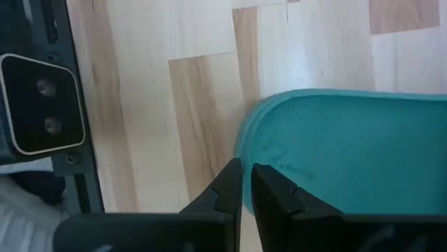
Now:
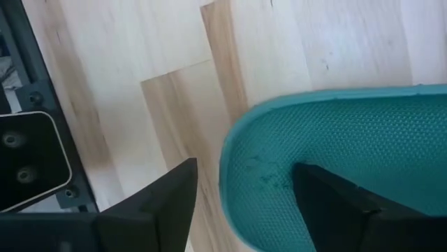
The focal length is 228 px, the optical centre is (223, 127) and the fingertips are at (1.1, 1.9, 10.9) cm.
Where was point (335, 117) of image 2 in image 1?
[334, 110]
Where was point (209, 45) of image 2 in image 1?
[235, 41]
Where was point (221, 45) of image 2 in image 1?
[245, 43]
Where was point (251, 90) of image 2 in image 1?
[264, 82]
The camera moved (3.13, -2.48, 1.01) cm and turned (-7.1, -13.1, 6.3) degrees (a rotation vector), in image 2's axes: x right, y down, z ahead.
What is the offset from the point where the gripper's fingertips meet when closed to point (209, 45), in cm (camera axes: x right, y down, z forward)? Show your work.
In image 1: (235, 41)
Lens distortion: small
Without the rotation = (235, 41) rotated by (7.1, 13.1, -6.3) degrees = (279, -1)
Parallax in x = 279 - 209 = 70 px
Pixels from centre = 279 - 223 = 56 px
Depth = (focal length * move right - pixels from centre * move ahead) / parallax = (228 * 3.13 - 56 * 1.01) / 70 = (713.64 - 56.56) / 70 = 657.08 / 70 = 9.4 cm
Right of the camera = (x - centre x) * depth / focal length = (209 - 223) * 9.4 / 228 = -0.6 cm
Down from the camera = (y - centre y) * depth / focal length = (45 - 127) * 9.4 / 228 = -3.4 cm
From the fingertips = (right, down, depth) - fingertips = (-0.6, -3.4, 9.4) - (1.1, 1.9, 10.9) = (-1.7, -5.3, -1.5) cm
Is that point where the fingertips would close? no
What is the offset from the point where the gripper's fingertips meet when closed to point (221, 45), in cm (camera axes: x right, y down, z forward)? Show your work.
In image 1: (245, 43)
Lens distortion: small
Without the rotation = (245, 43) rotated by (7.1, 13.1, -6.3) degrees = (290, -1)
Parallax in x = 290 - 221 = 69 px
Pixels from centre = 290 - 223 = 67 px
Depth = (focal length * move right - pixels from centre * move ahead) / parallax = (228 * 3.13 - 67 * 1.01) / 69 = (713.64 - 67.67) / 69 = 645.97 / 69 = 9.4 cm
Right of the camera = (x - centre x) * depth / focal length = (221 - 223) * 9.4 / 228 = -0.1 cm
Down from the camera = (y - centre y) * depth / focal length = (45 - 127) * 9.4 / 228 = -3.4 cm
From the fingertips = (right, down, depth) - fingertips = (-0.1, -3.4, 9.4) - (1.1, 1.9, 10.9) = (-1.2, -5.3, -1.5) cm
Is that point where the fingertips would close? no
